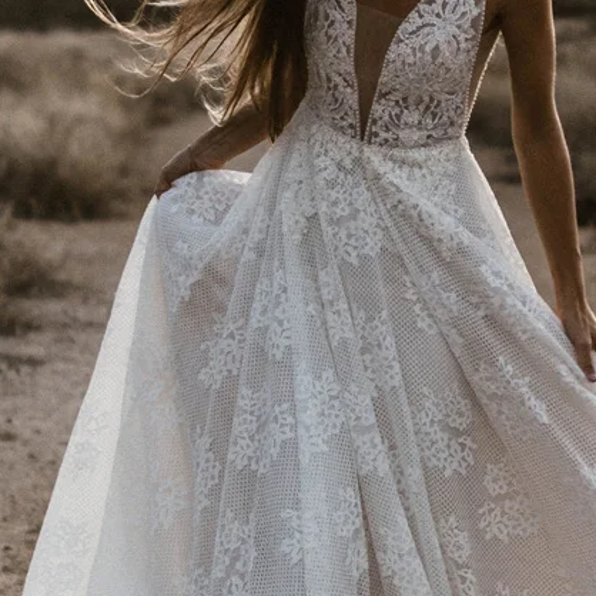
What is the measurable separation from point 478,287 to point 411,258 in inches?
5.2

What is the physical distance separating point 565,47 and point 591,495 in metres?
21.6

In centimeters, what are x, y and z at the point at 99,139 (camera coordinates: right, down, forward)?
(-184, -148, 1411)

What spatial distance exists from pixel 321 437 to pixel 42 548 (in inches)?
26.1

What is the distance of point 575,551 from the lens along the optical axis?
2647mm

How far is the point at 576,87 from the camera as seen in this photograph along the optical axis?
17091mm

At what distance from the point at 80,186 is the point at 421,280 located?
31.5 ft

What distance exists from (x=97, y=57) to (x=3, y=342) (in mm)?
21928

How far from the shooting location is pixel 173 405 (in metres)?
2.82

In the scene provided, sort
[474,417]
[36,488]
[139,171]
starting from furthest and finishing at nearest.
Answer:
[139,171]
[36,488]
[474,417]

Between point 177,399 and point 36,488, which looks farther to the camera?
point 36,488

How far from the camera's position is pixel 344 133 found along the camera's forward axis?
2777 mm

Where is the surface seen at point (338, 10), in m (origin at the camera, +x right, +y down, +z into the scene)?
(0.07, -0.52, 2.70)

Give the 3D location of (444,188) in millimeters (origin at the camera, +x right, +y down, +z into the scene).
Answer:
(271, -202, 2771)

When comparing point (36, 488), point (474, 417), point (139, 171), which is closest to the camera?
point (474, 417)

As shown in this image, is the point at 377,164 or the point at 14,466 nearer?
the point at 377,164

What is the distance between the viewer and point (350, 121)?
108 inches

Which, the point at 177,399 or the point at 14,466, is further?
the point at 14,466

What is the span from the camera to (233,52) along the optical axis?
2.88 m

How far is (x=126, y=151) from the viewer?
1524 centimetres

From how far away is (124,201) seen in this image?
12599mm

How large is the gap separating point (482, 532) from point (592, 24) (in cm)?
2179

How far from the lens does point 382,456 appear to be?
8.49 ft
